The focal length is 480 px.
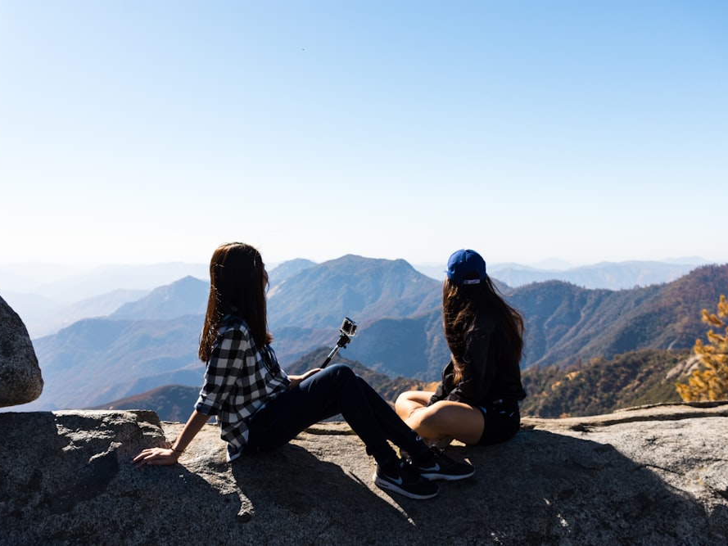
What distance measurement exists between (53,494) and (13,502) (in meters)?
0.34

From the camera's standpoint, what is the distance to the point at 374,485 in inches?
215

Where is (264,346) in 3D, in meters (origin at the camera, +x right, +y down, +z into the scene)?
(-1.10, 0.82, 5.34)

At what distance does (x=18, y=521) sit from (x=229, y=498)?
194cm

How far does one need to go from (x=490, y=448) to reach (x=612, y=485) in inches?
54.8

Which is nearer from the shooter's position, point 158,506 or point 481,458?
point 158,506

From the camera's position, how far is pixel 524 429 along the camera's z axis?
705cm

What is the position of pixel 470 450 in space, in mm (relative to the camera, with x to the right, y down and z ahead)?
(1337, 2229, 6021)

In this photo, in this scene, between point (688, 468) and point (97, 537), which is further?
point (688, 468)

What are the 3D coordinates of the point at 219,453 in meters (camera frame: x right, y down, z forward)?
(-1.68, 2.11, 5.66)

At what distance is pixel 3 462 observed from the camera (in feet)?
16.7

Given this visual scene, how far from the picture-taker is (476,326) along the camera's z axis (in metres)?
5.45

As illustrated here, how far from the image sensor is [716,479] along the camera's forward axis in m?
5.34

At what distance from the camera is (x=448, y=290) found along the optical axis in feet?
19.3

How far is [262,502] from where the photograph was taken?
16.2ft

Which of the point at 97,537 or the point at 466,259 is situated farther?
the point at 466,259

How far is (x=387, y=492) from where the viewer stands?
207 inches

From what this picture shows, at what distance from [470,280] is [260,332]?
8.19ft

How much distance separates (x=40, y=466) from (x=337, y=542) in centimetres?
321

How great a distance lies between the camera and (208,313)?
524 centimetres

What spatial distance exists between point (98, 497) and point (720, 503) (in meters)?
6.47
